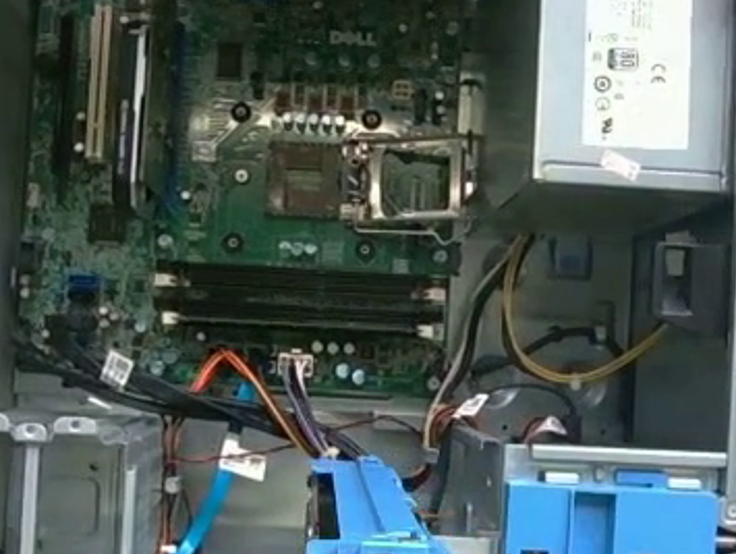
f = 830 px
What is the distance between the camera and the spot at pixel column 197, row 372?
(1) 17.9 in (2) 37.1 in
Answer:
1
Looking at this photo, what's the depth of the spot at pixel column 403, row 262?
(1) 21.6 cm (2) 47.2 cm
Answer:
2
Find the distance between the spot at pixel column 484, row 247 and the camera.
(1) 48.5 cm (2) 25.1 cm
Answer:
1
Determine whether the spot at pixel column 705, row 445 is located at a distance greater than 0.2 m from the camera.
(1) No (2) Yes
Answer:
2
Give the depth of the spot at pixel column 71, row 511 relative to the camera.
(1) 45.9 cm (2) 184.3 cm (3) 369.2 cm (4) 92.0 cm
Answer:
1
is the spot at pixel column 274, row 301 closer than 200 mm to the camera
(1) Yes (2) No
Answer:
2
